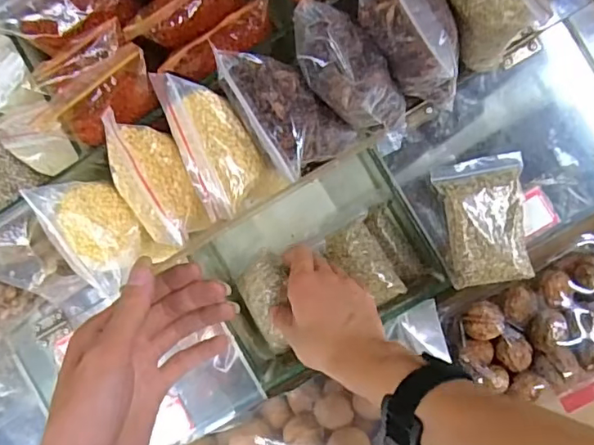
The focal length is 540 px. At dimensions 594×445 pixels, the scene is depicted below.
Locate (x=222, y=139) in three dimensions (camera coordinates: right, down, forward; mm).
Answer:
(-56, -62, 409)

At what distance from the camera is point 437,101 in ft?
1.60

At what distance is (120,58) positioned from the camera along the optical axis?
0.38 metres

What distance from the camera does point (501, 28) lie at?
386 millimetres

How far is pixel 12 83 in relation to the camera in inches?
17.91

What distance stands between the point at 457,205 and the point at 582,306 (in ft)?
0.49

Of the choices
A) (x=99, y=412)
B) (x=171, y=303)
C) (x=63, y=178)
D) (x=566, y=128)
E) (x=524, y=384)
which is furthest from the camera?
(x=566, y=128)

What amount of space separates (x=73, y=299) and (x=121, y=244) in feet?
0.41

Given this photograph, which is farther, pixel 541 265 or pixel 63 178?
pixel 541 265

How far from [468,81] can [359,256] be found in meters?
0.21

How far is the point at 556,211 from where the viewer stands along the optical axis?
1.579ft

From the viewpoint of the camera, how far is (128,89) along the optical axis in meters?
0.41

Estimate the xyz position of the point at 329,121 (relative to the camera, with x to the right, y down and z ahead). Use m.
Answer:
(0.026, -0.081, 0.438)

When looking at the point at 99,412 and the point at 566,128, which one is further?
the point at 566,128

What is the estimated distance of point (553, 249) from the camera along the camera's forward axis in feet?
1.67

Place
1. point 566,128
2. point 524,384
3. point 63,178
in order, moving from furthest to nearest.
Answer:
point 566,128, point 524,384, point 63,178

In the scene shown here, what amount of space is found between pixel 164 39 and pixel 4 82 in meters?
0.14

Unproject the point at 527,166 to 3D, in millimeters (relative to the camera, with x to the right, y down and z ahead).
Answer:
(230, -56, 544)

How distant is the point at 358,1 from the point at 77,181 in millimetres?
261

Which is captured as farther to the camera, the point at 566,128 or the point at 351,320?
the point at 566,128

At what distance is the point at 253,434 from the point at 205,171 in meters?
0.27

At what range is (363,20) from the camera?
41.2 cm

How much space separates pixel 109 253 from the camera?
43.6 centimetres
